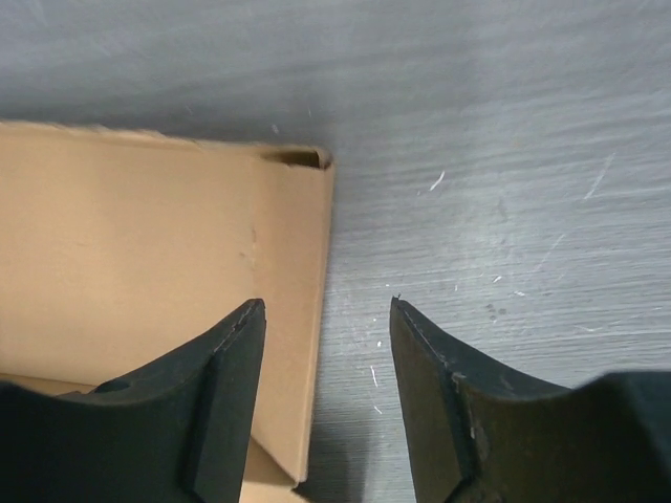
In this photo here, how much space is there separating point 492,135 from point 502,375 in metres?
0.19

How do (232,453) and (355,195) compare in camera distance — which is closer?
(232,453)

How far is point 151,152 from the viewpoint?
0.25 meters

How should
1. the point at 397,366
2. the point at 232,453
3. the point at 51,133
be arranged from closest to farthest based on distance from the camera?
the point at 232,453 < the point at 397,366 < the point at 51,133

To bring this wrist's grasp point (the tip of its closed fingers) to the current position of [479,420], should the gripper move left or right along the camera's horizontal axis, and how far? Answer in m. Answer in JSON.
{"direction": "right", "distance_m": 0.023}

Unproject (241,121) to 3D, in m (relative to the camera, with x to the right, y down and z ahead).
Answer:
(-0.053, -0.081, 0.245)

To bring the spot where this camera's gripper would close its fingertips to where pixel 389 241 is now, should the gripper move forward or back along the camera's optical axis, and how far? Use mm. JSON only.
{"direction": "forward", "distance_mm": 107}

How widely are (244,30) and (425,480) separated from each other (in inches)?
9.32

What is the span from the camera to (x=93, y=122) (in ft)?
0.83

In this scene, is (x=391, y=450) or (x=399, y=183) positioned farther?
(x=391, y=450)

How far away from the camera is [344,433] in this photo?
0.30 meters

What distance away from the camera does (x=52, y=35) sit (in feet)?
0.79

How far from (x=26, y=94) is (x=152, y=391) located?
270mm

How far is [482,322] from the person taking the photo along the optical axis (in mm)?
265

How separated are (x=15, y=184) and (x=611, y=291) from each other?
0.39m

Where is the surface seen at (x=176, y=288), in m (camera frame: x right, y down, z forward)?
(-0.103, 0.022, 0.276)

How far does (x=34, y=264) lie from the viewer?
0.28 m

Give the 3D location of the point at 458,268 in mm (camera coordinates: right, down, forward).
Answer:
(81, 8, 258)

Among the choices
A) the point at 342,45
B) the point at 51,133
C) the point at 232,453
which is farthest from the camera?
the point at 51,133

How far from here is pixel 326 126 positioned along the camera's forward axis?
24.2cm

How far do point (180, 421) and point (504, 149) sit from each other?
0.752ft

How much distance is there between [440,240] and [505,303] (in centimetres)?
5.9

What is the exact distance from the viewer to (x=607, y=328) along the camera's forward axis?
0.26 meters

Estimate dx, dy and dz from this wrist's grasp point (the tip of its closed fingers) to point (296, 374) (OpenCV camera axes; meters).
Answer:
(-0.017, 0.048, 0.080)

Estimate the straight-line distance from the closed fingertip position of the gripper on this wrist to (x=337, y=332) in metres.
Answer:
0.13

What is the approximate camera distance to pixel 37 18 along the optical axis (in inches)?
9.41

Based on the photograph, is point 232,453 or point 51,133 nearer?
point 232,453
